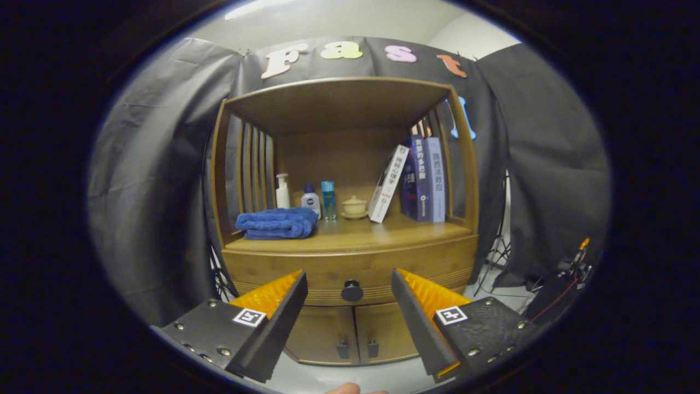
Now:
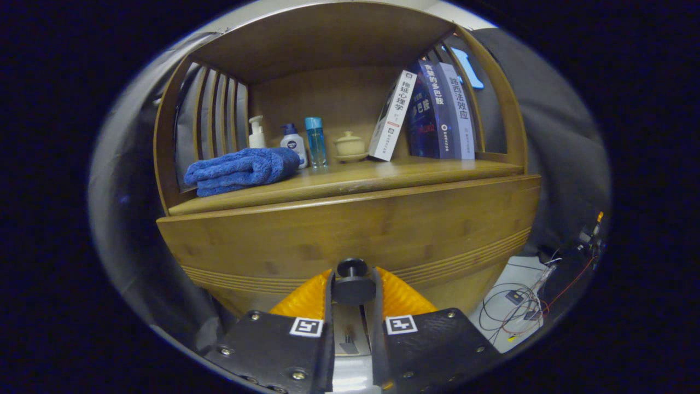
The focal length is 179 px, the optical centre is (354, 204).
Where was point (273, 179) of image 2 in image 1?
[304, 236]
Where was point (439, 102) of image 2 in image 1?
[422, 176]
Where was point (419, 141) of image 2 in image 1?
[406, 204]
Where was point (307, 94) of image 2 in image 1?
[323, 155]
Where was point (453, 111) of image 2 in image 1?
[431, 184]
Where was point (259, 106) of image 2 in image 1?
[282, 157]
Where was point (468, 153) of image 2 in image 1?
[439, 217]
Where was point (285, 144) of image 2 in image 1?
[305, 201]
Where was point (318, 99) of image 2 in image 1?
[331, 161]
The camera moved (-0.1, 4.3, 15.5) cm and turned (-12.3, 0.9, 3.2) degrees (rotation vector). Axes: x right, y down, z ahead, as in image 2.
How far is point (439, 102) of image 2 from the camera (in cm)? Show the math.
Match in image 1: (422, 176)
Lens distortion: too large to triangulate
Depth by eye ≈ 26.8 cm
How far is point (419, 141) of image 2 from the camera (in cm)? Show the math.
Match in image 1: (406, 204)
Lens distortion: too large to triangulate
Depth by eye ≈ 38.8 cm
